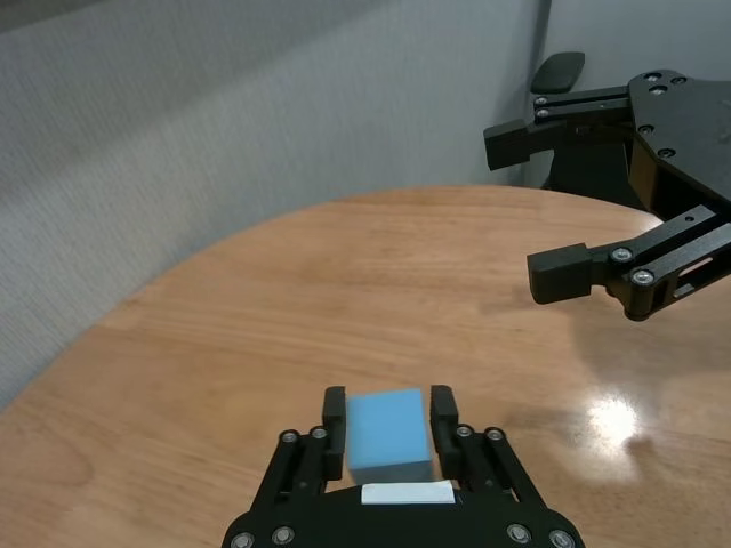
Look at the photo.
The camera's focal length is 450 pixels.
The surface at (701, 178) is 16 cm above the table.
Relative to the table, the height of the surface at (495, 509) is 13 cm.
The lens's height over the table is 24 cm.
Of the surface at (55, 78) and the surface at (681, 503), the surface at (681, 503) is lower.
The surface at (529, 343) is 0 cm above the table.
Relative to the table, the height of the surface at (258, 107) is 8 cm.
